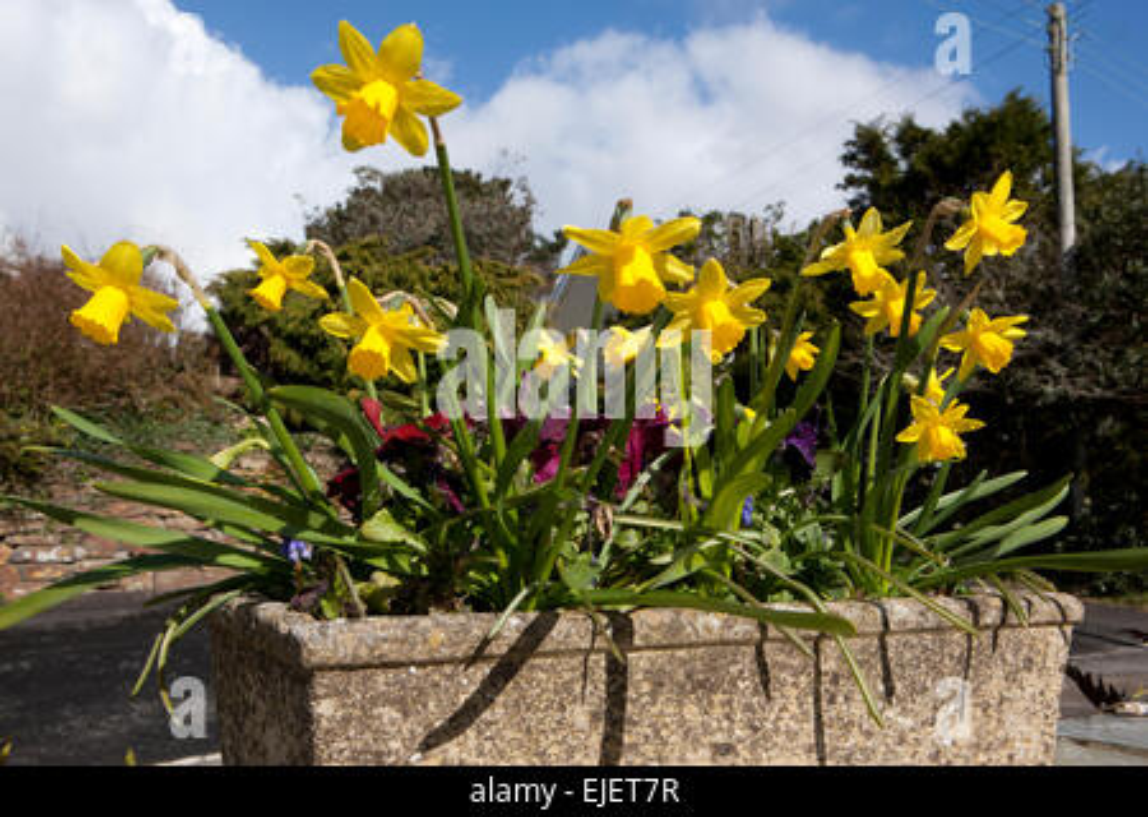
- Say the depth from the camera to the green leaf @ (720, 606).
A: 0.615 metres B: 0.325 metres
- A
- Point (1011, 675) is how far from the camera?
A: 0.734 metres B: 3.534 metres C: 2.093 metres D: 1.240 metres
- A
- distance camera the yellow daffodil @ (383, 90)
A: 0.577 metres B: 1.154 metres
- A
